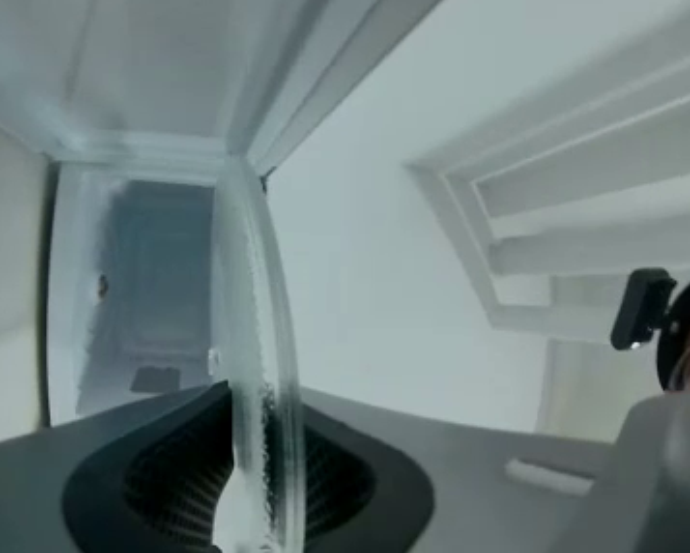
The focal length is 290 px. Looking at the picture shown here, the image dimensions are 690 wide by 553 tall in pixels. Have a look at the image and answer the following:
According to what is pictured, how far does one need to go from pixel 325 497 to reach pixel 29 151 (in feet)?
1.04

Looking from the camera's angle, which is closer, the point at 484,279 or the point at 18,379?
the point at 18,379

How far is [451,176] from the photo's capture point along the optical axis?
1.04 meters

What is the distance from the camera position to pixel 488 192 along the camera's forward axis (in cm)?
114.6

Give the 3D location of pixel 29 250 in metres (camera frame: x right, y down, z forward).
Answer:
(-0.279, -0.017, 0.163)

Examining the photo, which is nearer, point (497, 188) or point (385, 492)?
point (385, 492)

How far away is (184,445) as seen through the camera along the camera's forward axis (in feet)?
0.23

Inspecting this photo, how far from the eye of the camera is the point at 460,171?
1011 millimetres

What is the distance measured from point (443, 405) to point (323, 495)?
3.467ft

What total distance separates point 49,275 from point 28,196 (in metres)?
0.09

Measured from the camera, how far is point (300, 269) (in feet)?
2.33

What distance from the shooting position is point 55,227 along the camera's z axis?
18.7 cm

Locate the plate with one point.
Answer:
[258, 393]

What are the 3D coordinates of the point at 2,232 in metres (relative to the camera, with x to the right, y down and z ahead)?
(-0.264, -0.029, 0.126)

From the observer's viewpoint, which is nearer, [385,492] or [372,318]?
[385,492]

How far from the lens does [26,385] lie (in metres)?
0.16

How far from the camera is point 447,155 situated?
0.88 m

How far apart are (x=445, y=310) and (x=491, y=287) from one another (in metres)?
0.29
